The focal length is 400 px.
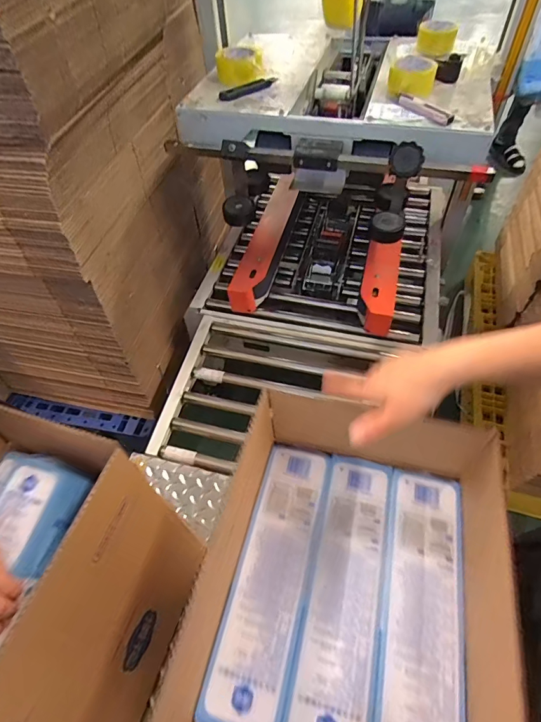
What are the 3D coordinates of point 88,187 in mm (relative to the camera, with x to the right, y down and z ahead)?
(-392, -374, 868)

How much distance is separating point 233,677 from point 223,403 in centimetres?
63.4

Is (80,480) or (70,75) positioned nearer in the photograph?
(80,480)

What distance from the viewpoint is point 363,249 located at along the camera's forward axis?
129.7 centimetres

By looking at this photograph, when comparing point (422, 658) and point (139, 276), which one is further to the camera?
point (139, 276)

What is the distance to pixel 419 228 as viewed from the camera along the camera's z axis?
137.1 cm

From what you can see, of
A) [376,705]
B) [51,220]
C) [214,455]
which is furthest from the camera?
[214,455]

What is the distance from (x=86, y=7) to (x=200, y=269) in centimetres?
82.9

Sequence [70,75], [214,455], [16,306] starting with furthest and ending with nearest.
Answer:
[16,306] → [214,455] → [70,75]

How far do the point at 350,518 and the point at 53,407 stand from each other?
125.4 centimetres

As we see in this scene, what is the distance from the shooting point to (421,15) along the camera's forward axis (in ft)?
3.38

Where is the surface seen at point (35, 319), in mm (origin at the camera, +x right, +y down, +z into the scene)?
(-636, -113, 1093)

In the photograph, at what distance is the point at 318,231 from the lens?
136.9 centimetres

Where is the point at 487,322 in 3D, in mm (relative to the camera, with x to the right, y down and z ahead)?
(843, -149, 1562)

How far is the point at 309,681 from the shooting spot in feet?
1.37

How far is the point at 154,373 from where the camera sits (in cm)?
127.2

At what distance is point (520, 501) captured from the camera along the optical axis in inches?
46.46

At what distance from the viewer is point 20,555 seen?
0.47 metres

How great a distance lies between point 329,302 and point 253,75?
0.59m

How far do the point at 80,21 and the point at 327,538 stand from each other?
94.5cm

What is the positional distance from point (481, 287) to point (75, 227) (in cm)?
149.9

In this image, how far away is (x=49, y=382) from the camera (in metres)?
1.36

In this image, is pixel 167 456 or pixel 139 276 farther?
pixel 139 276
